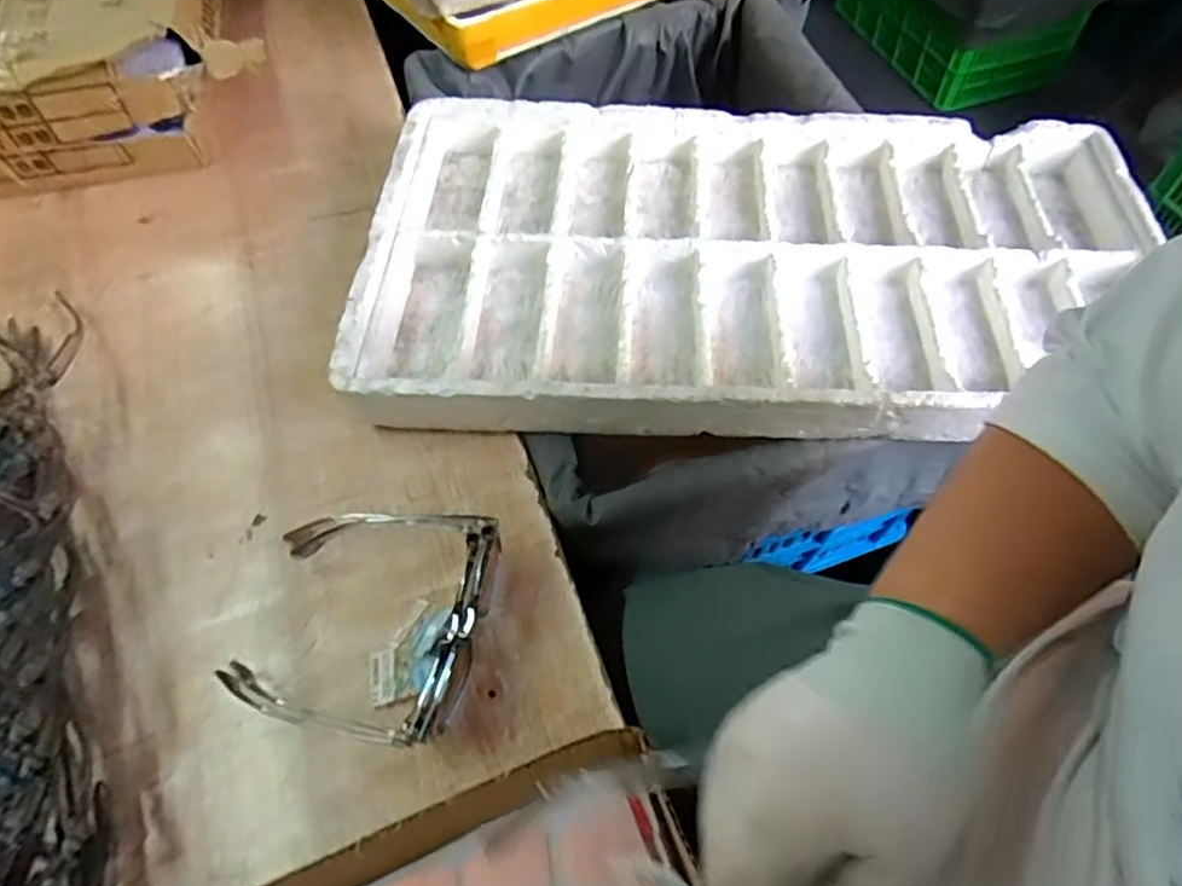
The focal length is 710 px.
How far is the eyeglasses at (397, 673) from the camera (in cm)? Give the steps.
Endpoints: (214, 671), (468, 671)
True size ~ 17.0 cm
Size in pixels = 468 - 214 = 254 px
Distance = focal length * true size / size in pixels = 710 * 17.0 / 254 = 47.5 cm
